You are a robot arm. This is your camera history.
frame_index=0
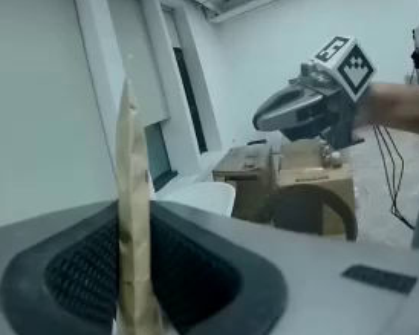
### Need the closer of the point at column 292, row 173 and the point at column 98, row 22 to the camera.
the point at column 98, row 22

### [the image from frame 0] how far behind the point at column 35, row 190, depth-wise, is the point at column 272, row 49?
roughly 298 centimetres

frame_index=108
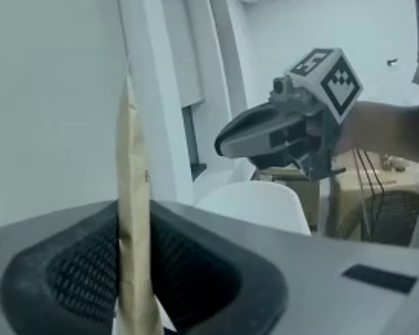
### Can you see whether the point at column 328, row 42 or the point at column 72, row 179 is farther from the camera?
the point at column 328, row 42

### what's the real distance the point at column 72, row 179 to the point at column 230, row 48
roughly 246 centimetres

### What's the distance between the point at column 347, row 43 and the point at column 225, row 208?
roughly 376 centimetres

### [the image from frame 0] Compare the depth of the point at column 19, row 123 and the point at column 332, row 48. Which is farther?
the point at column 19, row 123

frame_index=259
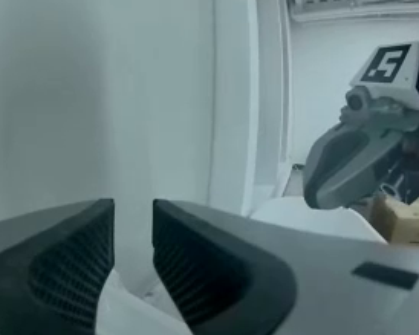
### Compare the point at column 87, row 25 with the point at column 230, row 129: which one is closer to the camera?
the point at column 87, row 25

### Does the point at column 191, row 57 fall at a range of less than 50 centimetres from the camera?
nope

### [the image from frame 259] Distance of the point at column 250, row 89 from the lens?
roughly 101 centimetres

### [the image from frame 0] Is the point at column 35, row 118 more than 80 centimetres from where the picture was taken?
yep

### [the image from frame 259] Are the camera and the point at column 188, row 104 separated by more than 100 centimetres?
nope

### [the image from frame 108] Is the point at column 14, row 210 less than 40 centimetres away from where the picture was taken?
nope

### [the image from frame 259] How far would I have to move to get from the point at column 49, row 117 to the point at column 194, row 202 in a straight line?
roughly 78 centimetres

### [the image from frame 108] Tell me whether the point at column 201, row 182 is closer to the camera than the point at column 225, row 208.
nope

